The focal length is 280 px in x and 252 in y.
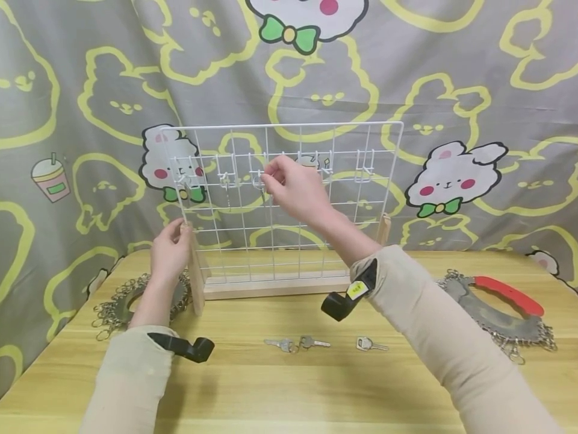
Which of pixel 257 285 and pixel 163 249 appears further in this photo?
pixel 257 285

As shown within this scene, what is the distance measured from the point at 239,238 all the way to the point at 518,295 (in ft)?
1.992

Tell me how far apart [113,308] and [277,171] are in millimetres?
443

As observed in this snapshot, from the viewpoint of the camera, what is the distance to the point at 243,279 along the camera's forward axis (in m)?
0.586

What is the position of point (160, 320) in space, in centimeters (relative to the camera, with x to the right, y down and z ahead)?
(-17.2, 15.4, 37.5)

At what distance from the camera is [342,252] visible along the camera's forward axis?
0.317 metres

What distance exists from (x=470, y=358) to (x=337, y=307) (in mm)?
121

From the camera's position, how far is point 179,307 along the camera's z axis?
536 mm

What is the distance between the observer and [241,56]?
48.2 centimetres

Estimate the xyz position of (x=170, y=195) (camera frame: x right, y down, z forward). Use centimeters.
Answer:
(-27.1, -5.4, 64.2)

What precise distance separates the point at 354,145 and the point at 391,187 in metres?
0.130

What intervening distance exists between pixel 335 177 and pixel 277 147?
0.142 meters

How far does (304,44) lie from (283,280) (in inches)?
19.18

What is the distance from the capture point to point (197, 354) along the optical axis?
35.5 centimetres

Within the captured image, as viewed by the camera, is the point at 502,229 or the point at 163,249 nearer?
the point at 163,249

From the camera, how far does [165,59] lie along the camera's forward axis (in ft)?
1.485

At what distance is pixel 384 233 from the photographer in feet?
1.659

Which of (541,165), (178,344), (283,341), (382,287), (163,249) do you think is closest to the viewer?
(382,287)

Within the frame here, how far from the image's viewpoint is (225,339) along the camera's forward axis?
48.7cm

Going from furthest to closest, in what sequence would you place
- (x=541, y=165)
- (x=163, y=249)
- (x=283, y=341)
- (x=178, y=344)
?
1. (x=541, y=165)
2. (x=283, y=341)
3. (x=163, y=249)
4. (x=178, y=344)

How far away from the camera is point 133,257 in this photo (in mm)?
698

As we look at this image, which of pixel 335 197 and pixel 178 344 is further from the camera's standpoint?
pixel 335 197

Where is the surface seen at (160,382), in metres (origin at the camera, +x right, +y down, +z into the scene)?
(-0.144, 0.205, 0.312)
